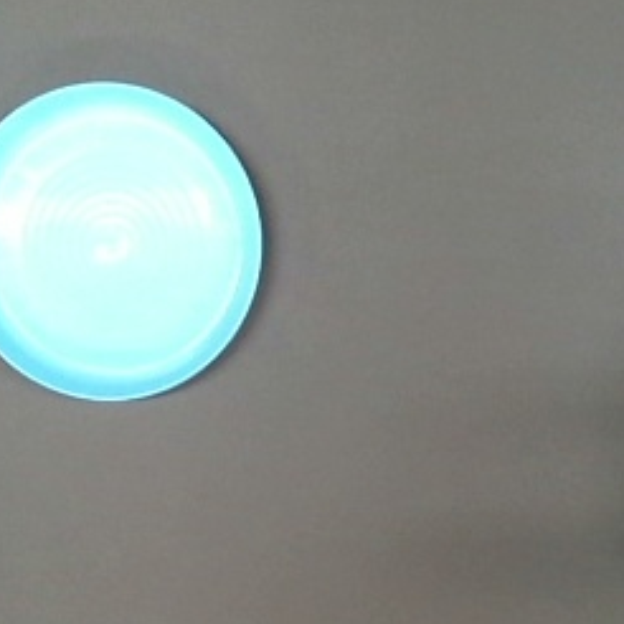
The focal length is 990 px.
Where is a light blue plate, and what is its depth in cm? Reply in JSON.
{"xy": [105, 216], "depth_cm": 58.8}
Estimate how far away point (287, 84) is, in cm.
57.8
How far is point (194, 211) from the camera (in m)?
0.58
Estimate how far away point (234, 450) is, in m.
0.61
